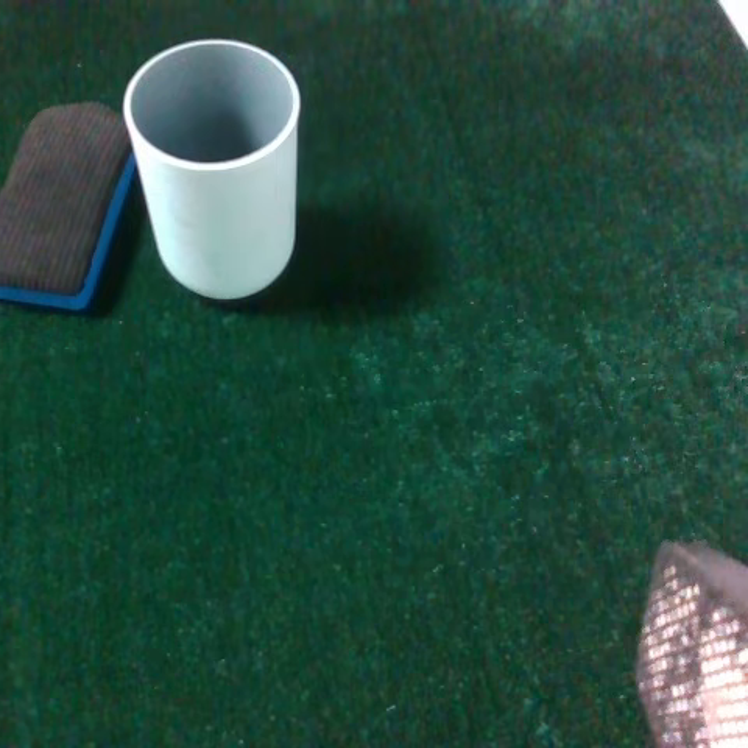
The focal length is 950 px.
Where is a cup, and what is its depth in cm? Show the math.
Location: (212, 108)
Edge pixels: (195, 40), (258, 291)
Span in pixels = sqrt((258 - 195)**2 + (291 - 40)**2) = 259 px
True span ~ 11.6 cm
Distance = focal length * true span / span in pixels = 950 * 11.6 / 259 = 42.5 cm
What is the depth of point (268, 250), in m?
0.435
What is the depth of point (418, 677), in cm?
37.6
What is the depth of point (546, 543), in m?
0.402
